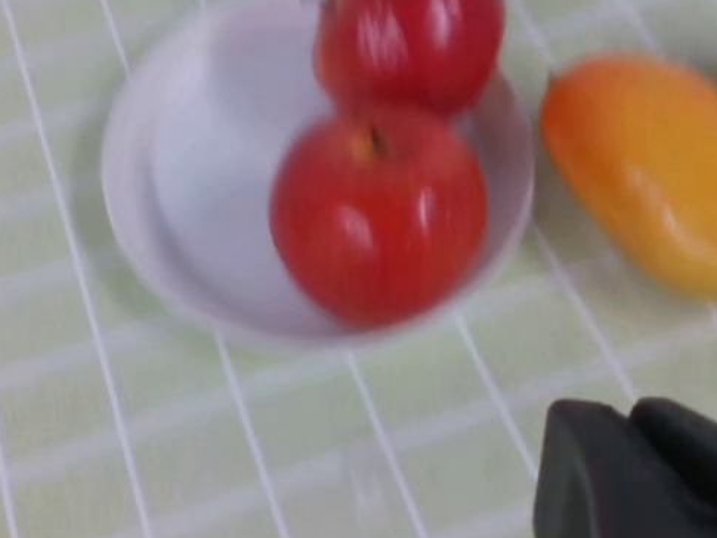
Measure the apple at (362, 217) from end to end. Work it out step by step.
Actual size ~ 8.0 cm
Opposite edges: (275, 247), (482, 178)
Size in the image = sqrt((482 - 275)**2 + (247 - 178)**2) = 218 px
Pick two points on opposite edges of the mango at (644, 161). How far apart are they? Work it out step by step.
Actual size ~ 9.0 cm
Opposite edges: (644, 53), (644, 272)
Size in the image = 272 - 53 = 219 px
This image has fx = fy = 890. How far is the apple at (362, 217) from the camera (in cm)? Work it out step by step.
Distance = focal length * actual size / size in the image = 890 * 8.0 / 218 = 32.7 cm
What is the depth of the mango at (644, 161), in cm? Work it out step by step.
Distance = focal length * actual size / size in the image = 890 * 9.0 / 219 = 36.6 cm
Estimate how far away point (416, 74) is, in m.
0.352
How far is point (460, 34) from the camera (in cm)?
34.7
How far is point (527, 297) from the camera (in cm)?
36.8
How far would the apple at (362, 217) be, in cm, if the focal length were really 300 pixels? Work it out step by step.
Distance = focal length * actual size / size in the image = 300 * 8.0 / 218 = 11.0 cm
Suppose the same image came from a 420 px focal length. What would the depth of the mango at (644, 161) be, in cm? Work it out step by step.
Distance = focal length * actual size / size in the image = 420 * 9.0 / 219 = 17.3 cm
